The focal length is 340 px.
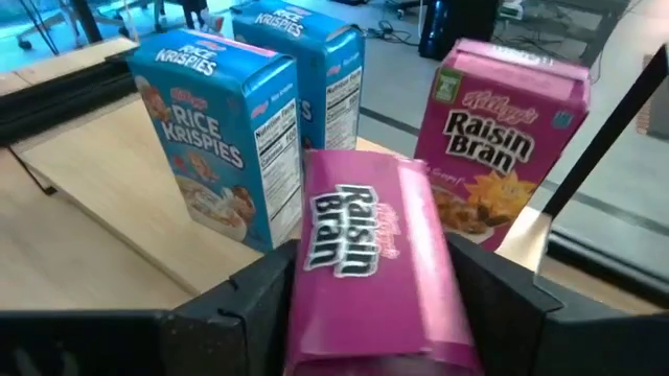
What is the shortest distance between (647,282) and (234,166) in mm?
329

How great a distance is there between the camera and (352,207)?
3.53 inches

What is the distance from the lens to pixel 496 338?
72 mm

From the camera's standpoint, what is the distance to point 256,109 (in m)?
0.140

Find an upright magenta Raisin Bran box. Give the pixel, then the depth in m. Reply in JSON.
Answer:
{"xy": [502, 141], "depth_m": 0.170}

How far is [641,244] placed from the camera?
1392 mm

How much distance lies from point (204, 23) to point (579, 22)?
2.990m

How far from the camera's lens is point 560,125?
0.152m

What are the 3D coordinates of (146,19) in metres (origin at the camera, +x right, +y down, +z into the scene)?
(-1.671, -1.471, 2.912)

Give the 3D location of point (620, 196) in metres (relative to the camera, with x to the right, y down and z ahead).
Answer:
(1.336, 0.039, 1.597)

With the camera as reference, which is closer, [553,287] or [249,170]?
[553,287]

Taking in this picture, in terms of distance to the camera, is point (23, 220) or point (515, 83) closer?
point (515, 83)

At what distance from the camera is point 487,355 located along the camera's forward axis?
0.246ft

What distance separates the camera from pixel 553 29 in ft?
8.544

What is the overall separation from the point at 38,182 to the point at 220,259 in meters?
0.237

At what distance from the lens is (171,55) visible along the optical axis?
145 millimetres

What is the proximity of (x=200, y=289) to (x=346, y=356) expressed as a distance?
16.8cm

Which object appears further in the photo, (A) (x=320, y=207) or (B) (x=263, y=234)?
(B) (x=263, y=234)
